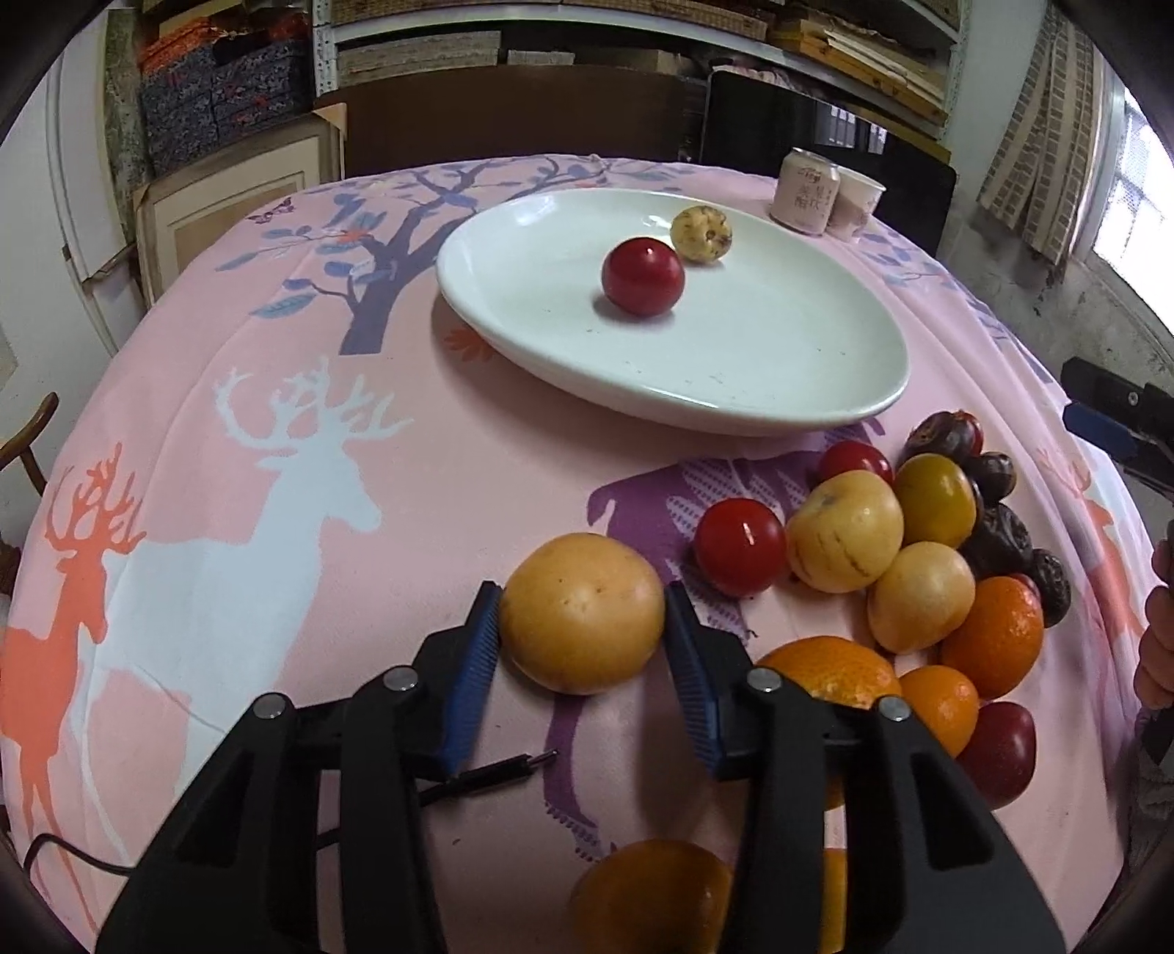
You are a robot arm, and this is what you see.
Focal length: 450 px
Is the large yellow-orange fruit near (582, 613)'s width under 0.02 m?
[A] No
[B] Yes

[A]

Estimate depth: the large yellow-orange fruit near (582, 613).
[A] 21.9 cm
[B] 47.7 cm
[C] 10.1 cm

[C]

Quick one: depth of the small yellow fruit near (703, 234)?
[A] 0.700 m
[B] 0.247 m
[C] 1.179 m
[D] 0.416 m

[B]

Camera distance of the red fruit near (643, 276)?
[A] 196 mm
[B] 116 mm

[A]

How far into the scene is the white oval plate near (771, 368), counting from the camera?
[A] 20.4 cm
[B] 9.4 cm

[A]

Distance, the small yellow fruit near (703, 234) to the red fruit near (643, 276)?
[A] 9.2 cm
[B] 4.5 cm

[A]

